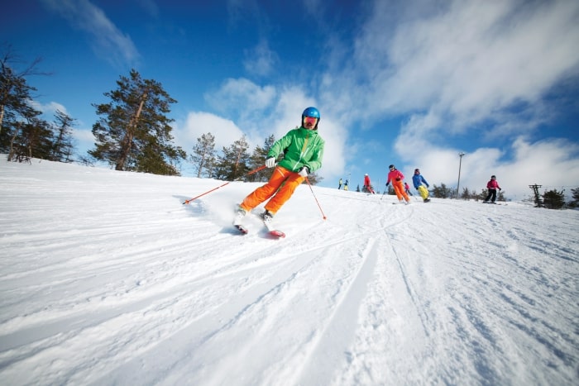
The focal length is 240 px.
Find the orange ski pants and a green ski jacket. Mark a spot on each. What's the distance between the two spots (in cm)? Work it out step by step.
Orange ski pants: at (274, 190), depth ≈ 282.7 cm
Green ski jacket: at (299, 150), depth ≈ 300.6 cm
Offset in the image plane ≈ 60.4 cm
Depth offset = 300.6 - 282.7 = 17.9 cm
Total distance = √(offset in the image plane² + depth offset²) = √(60.4² + 17.9²) = 63.0 cm
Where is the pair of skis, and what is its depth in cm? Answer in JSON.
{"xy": [269, 230], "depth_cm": 255.4}
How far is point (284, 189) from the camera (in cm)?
281.9
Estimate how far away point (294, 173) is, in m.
2.946
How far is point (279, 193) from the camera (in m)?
2.808
